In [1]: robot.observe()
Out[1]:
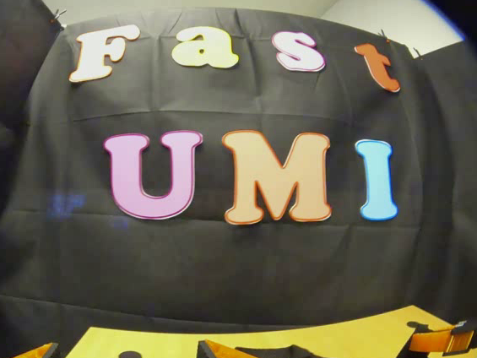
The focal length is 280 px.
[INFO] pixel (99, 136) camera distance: 746 mm.
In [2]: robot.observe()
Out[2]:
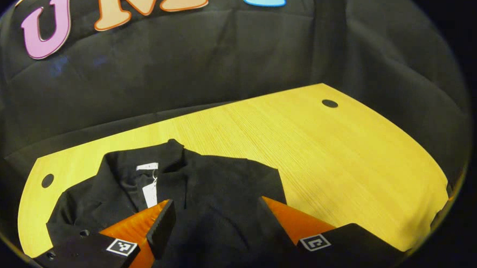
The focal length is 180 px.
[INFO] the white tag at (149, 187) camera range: 226 mm.
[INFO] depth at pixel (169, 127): 371 mm.
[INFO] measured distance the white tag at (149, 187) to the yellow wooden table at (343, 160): 335 mm.
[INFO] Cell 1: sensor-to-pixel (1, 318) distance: 499 mm.
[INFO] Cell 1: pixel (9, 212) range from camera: 596 mm.
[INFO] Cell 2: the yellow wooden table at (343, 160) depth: 268 mm.
